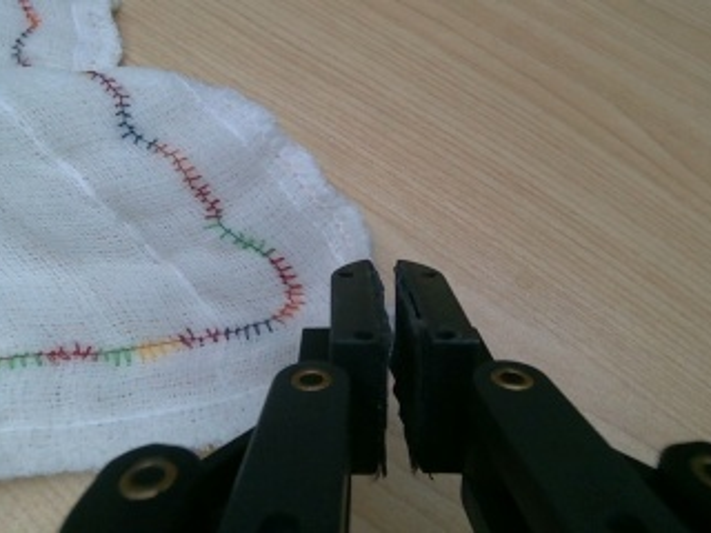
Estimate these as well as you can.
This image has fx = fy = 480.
- The cloth located at [41, 256] — depth, in centimetres? Round it. Don't use digits.
- Twelve centimetres.
- Tell me the distance between the cloth located at [41, 256] and the spot at [267, 52]. Answer in centimetres. Round it. Don't use digits.
- Ten centimetres.
- Depth comparison between the spot at [427, 234] and the spot at [363, 54]: which is farther?
- The spot at [363, 54].
- If you stretched a string from the spot at [345, 125] straight to the spot at [372, 396], how long would it be, in centimetres? Round it. Don't use digits.
- Eleven centimetres.
- Say how far the spot at [363, 54] is from the spot at [118, 145]. Answer in centimetres. Round it. Don't use digits.
- Nine centimetres.
- What's the camera depth reading for the spot at [345, 125], in centimetres? Round it. Don't use digits.
- Sixteen centimetres.
- How far does the camera sit from the spot at [603, 427], in centimetres? Round it. Don't use digits.
- Thirteen centimetres.
- What is the depth value of the spot at [372, 396], in centimetres? Round it. Don't use digits.
- Seven centimetres.
